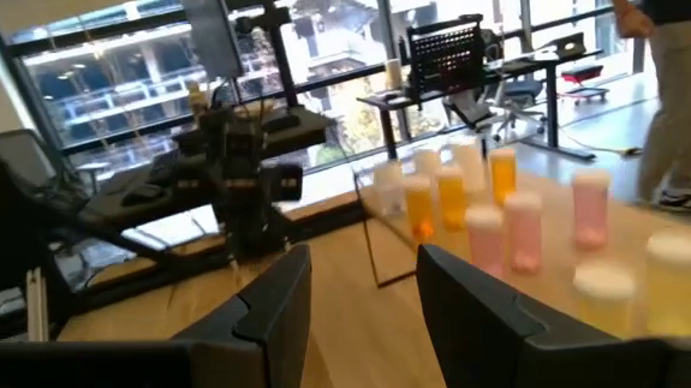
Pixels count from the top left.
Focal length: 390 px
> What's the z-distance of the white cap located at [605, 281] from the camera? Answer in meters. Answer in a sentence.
The white cap located at [605, 281] sits 0.198 m from the camera.
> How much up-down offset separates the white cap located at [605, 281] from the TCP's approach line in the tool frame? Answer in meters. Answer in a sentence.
From the hand camera's perspective, the white cap located at [605, 281] is offset from the gripper centerline by 0.057 m down.
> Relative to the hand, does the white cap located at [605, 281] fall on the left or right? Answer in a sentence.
Relative to the end effector, the white cap located at [605, 281] falls on the right.
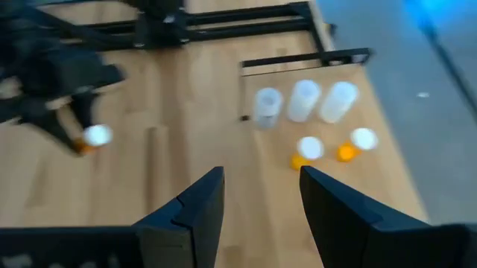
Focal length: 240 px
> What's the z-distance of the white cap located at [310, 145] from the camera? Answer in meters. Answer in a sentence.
The white cap located at [310, 145] sits 0.268 m from the camera.
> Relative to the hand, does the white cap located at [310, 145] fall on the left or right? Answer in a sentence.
Relative to the end effector, the white cap located at [310, 145] falls on the right.
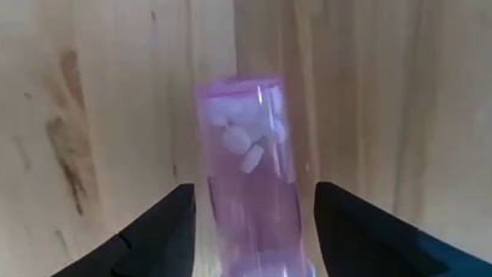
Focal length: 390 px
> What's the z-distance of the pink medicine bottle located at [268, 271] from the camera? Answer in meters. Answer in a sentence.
The pink medicine bottle sits 0.106 m from the camera.
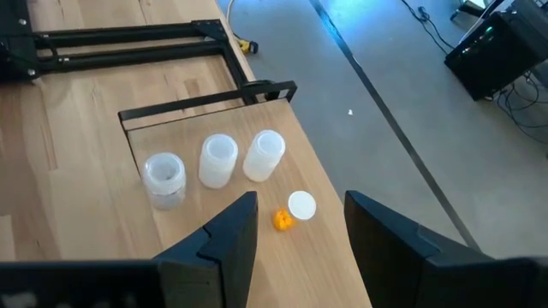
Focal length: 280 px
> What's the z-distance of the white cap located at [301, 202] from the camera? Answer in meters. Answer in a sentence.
The white cap located at [301, 202] sits 0.243 m from the camera.
